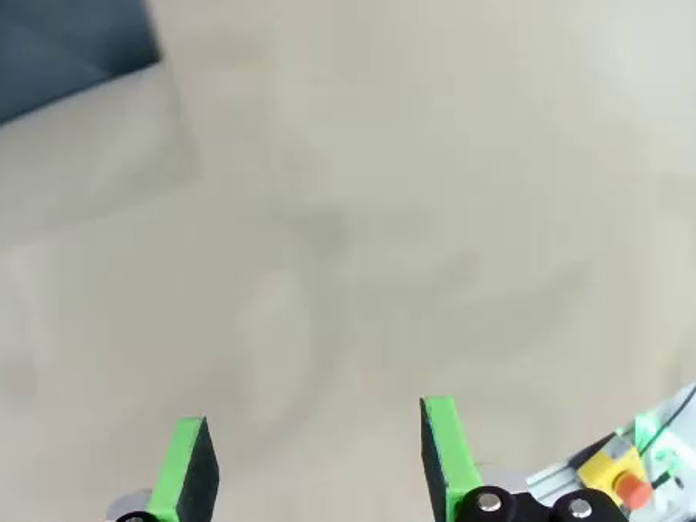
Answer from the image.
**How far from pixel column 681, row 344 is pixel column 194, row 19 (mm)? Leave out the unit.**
496

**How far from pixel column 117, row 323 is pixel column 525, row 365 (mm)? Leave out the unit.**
299

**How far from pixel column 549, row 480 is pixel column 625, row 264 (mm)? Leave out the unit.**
355

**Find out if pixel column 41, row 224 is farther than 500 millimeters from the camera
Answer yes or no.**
no

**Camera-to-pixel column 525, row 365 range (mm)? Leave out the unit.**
419

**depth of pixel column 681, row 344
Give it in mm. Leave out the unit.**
475

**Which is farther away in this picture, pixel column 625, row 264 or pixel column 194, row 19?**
pixel column 625, row 264

